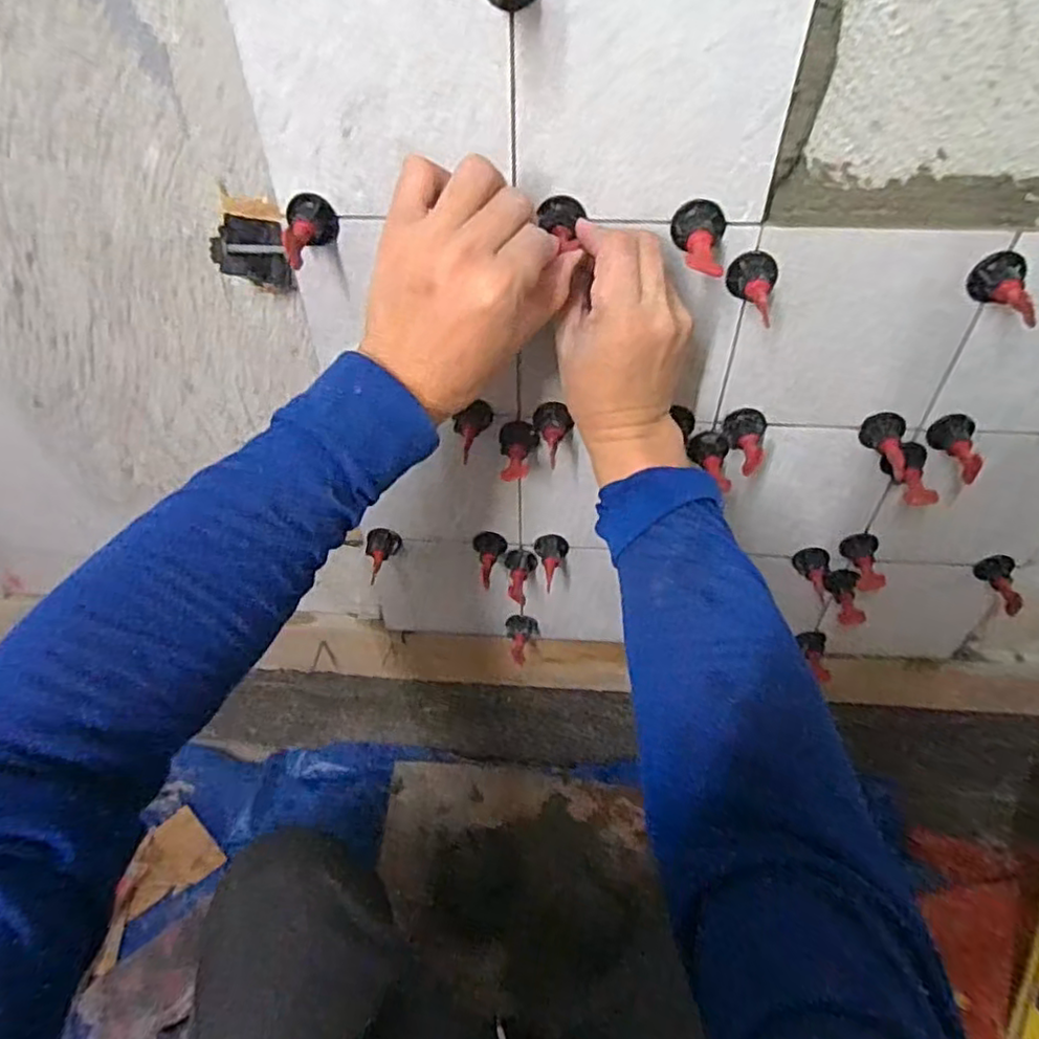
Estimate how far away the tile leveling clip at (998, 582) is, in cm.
59.7
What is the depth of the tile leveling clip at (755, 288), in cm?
41.9
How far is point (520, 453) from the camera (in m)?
0.52
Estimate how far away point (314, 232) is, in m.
0.40
